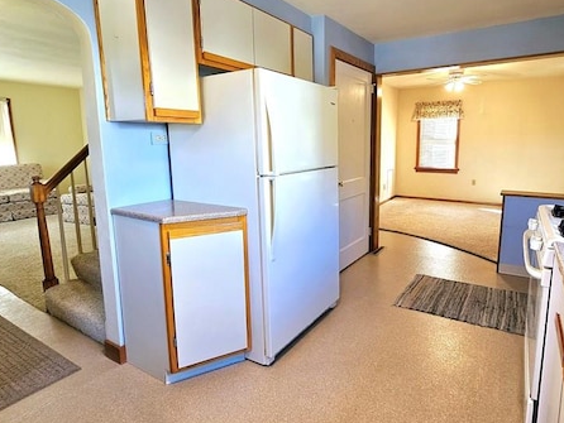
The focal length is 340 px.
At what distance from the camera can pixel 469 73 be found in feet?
16.9

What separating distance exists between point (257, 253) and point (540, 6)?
2953 millimetres

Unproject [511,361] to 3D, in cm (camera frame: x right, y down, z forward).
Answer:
(139, 91, 199)

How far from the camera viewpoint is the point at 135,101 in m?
1.89

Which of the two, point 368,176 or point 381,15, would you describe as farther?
point 368,176

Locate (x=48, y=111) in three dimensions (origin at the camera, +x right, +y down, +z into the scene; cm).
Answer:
(-430, -191, 694)

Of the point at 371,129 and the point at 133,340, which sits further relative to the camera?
the point at 371,129

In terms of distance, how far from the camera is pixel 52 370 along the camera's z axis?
229 centimetres

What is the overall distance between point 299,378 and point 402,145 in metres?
6.27

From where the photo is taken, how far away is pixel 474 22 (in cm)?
282

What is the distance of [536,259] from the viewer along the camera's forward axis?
4.95 feet

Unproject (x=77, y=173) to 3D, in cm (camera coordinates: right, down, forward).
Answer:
(-390, -78, 723)

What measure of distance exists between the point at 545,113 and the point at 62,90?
29.6 feet

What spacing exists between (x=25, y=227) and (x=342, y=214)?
4955 millimetres

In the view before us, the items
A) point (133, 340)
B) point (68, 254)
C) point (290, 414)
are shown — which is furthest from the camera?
point (68, 254)

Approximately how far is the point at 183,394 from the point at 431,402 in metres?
1.30

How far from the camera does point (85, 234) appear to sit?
5084mm

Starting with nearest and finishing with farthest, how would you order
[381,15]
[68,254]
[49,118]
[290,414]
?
[290,414], [381,15], [68,254], [49,118]

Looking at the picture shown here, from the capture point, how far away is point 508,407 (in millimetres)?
1675

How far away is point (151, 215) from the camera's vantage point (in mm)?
1914

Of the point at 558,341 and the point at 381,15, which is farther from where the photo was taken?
the point at 381,15

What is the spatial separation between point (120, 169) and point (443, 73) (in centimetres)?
491

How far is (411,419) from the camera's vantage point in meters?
1.67
